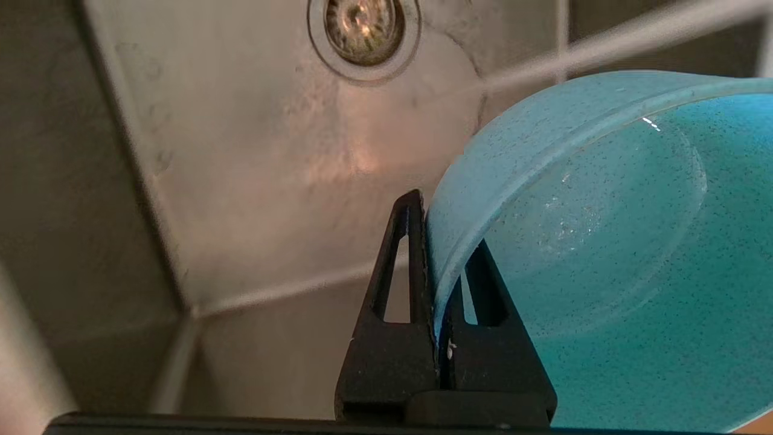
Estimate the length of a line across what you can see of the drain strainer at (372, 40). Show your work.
True size ≈ 11.2 cm
Edge pixels: (311, 40), (417, 40)
Size in the image = 417 - 311 = 106 px
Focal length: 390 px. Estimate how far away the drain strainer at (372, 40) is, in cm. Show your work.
Depth = focal length * true size / size in the image = 390 * 11.2 / 106 = 41.2 cm
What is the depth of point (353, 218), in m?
0.44
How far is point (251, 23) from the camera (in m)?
0.38
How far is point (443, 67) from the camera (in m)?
0.44
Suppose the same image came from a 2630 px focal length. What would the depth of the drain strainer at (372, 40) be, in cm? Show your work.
Depth = focal length * true size / size in the image = 2630 * 11.2 / 106 = 277.9 cm
